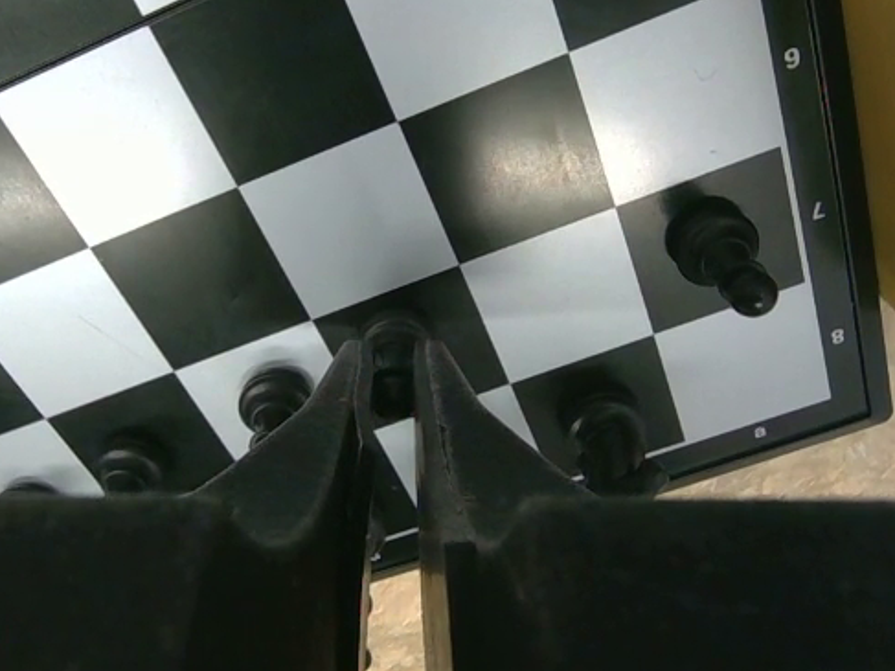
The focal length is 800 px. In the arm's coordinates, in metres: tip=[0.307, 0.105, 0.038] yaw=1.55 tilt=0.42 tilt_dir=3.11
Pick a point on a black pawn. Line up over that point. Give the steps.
Black pawn: at (710, 241)
Going straight down, the gripper lands at: (394, 321)
Offset right in the picture ≈ 0.059 m
Offset up in the picture ≈ 0.020 m
Picture right, in the arm's axes = (cos(yaw), sin(yaw)) = (cos(1.55), sin(1.55)) = (0.021, 1.000)
Picture up, in the arm's axes = (-sin(yaw), cos(yaw)) = (-1.000, 0.021)
Move = offset right × picture right + offset up × picture up = 0.059 × (0.021, 1.000) + 0.020 × (-1.000, 0.021) = (-0.019, 0.059) m
Target = tip + move = (0.307, 0.105) + (-0.019, 0.059) = (0.288, 0.164) m
Length of the move = √((-0.019)² + 0.059²) = 0.062 m
Already lined up (within 0.02 m)? 0.062 ≥ 0.02, so no
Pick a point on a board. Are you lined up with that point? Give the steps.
Board: at (103, 100)
Going straight down, the gripper lands at: (394, 321)
Offset right in the picture ≈ -0.050 m
Offset up in the picture ≈ 0.046 m
Picture right, in the arm's axes = (cos(yaw), sin(yaw)) = (cos(1.55), sin(1.55)) = (0.021, 1.000)
Picture up, in the arm's axes = (-sin(yaw), cos(yaw)) = (-1.000, 0.021)
Move = offset right × picture right + offset up × picture up = -0.050 × (0.021, 1.000) + 0.046 × (-1.000, 0.021) = (-0.047, -0.049) m
Target = tip + move = (0.307, 0.105) + (-0.047, -0.049) = (0.260, 0.056) m
Length of the move = √((-0.047)² + (-0.049)²) = 0.068 m
Lined up (within 0.02 m)? 0.068 ≥ 0.02, so no
